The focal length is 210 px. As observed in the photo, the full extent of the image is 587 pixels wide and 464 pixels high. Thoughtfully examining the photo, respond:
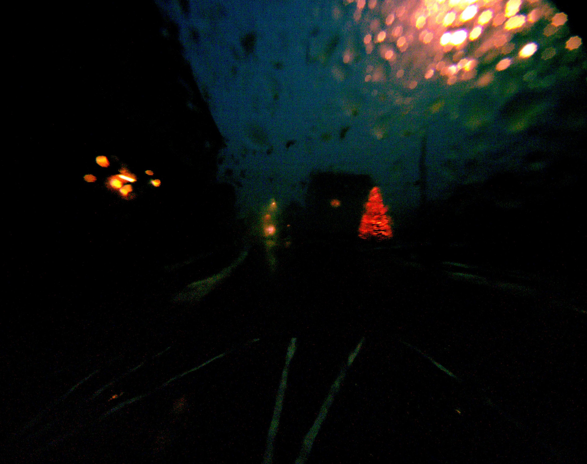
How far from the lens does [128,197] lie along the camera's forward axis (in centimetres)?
660

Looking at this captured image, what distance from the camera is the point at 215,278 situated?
7.03 meters

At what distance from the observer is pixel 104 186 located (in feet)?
18.6

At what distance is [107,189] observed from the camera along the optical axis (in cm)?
576

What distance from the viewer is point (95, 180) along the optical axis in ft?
17.7

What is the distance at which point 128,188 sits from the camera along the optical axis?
21.7 ft

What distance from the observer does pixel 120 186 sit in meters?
6.31

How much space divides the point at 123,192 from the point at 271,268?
19.2 ft

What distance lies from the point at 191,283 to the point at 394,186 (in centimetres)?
641

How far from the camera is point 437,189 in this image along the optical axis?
4.07 ft

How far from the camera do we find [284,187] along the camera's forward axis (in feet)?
45.5

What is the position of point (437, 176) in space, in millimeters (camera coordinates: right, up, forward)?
(854, 342, 1229)

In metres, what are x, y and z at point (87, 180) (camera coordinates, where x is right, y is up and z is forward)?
(-5.33, 1.39, 5.31)

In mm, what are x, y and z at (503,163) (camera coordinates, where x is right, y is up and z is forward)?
(9673, 3276, 9540)
